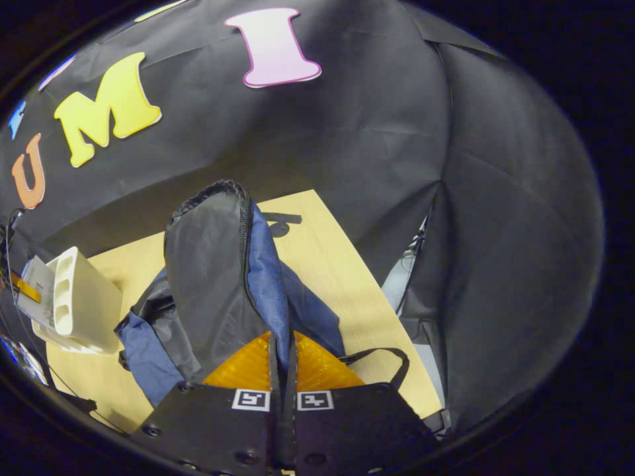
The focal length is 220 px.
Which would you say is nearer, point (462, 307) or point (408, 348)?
point (408, 348)

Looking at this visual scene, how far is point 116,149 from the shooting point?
0.339 meters

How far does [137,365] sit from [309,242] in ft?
1.575

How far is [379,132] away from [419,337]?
109.4 cm

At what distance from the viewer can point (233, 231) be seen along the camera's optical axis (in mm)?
161

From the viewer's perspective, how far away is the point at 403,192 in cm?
64.8

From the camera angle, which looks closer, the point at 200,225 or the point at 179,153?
the point at 200,225

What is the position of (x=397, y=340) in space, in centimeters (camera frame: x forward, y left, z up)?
(30.4, -13.9, -18.3)

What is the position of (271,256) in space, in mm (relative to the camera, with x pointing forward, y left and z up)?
(144, 31, -14)

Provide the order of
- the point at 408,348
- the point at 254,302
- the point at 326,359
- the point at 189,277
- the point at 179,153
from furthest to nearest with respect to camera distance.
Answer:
the point at 179,153 > the point at 408,348 > the point at 189,277 > the point at 254,302 > the point at 326,359

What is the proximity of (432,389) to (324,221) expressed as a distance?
47.8 centimetres

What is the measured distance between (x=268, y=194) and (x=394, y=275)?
99.6cm

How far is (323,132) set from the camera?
49.4 cm

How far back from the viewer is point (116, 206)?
431 millimetres

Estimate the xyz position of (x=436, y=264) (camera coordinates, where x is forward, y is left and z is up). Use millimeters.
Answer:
(816, -504, -110)

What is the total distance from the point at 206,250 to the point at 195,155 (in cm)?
40.9

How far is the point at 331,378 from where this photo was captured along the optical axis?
0.079 metres

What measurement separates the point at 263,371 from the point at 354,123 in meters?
0.587

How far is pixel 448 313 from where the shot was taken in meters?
0.774

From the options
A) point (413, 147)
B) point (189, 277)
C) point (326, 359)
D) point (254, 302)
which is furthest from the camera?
point (413, 147)

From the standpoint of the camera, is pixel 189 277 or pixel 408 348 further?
pixel 408 348

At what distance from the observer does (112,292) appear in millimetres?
352

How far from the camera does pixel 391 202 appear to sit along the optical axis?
675mm
